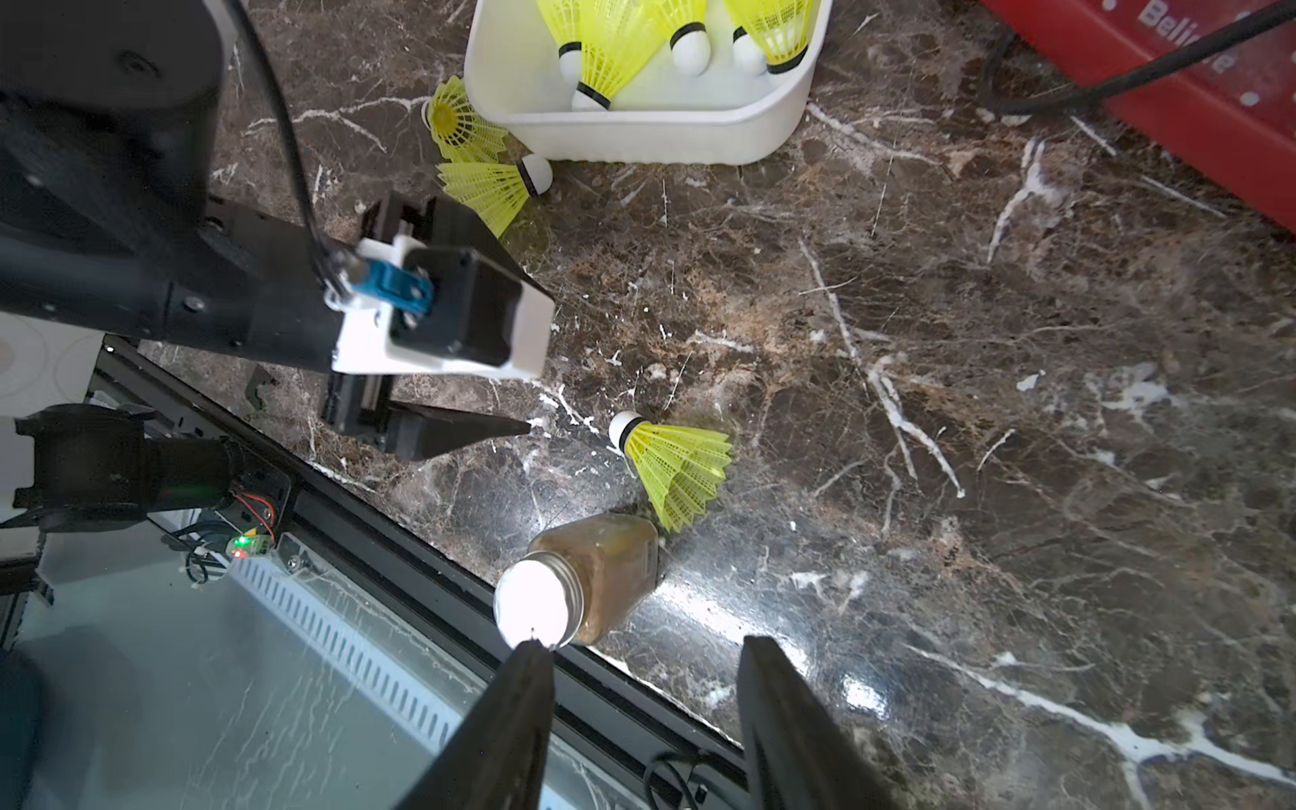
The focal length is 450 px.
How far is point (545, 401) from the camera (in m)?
0.353
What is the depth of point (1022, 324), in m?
0.255
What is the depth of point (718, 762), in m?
0.283
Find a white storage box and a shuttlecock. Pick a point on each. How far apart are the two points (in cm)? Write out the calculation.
White storage box: pixel (726, 116), depth ≈ 25.5 cm
Shuttlecock: pixel (681, 457), depth ≈ 27.0 cm
Offset across the image ≈ 18.2 cm
Depth offset = 27.0 − 25.5 = 1.5 cm
Straight-line distance = √(offset across the image² + depth offset²) = √(18.2² + 1.5²) = 18.3 cm
